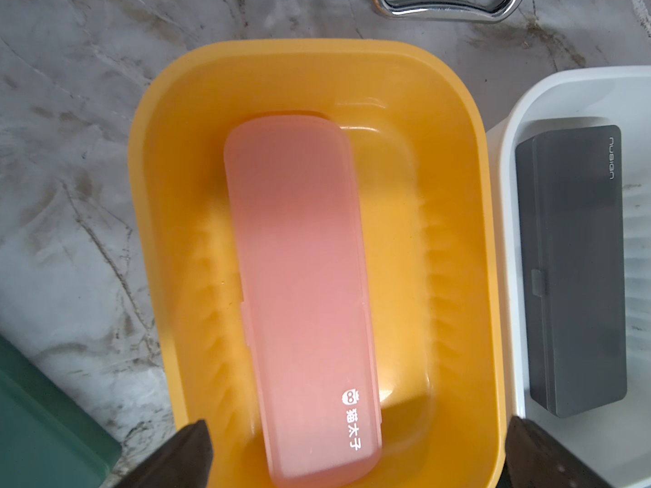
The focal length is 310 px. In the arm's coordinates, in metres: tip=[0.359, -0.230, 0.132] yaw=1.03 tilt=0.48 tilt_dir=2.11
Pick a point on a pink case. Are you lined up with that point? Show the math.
Pink case: pixel (292, 185)
Where the gripper would land: (322, 344)
Offset right in the picture ~ -0.016 m
Offset up in the picture ~ 0.088 m
Picture right, in the arm's axes = (cos(yaw), sin(yaw)) = (cos(1.03), sin(1.03)) = (0.515, 0.857)
Picture up, in the arm's axes = (-sin(yaw), cos(yaw)) = (-0.857, 0.515)
Move = offset right * picture right + offset up * picture up = -0.016 * (0.515, 0.857) + 0.088 * (-0.857, 0.515) = (-0.084, 0.032) m
Target = tip + move = (0.359, -0.230) + (-0.084, 0.032) = (0.275, -0.198) m
Distance to move = sqrt((-0.084)**2 + 0.032**2) = 0.090 m
Lined up (within 0.02 m)? 0.090 >= 0.02, so no
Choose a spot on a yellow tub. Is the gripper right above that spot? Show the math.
Yellow tub: pixel (383, 88)
Where the gripper would land: (322, 344)
Offset right in the picture ~ 0.031 m
Offset up in the picture ~ 0.133 m
Picture right, in the arm's axes = (cos(yaw), sin(yaw)) = (cos(1.03), sin(1.03)) = (0.515, 0.857)
Picture up, in the arm's axes = (-sin(yaw), cos(yaw)) = (-0.857, 0.515)
Move = offset right * picture right + offset up * picture up = 0.031 * (0.515, 0.857) + 0.133 * (-0.857, 0.515) = (-0.098, 0.095) m
Target = tip + move = (0.359, -0.230) + (-0.098, 0.095) = (0.261, -0.135) m
Distance to move = sqrt((-0.098)**2 + 0.095**2) = 0.136 m
Lined up (within 0.02 m)? 0.136 >= 0.02, so no
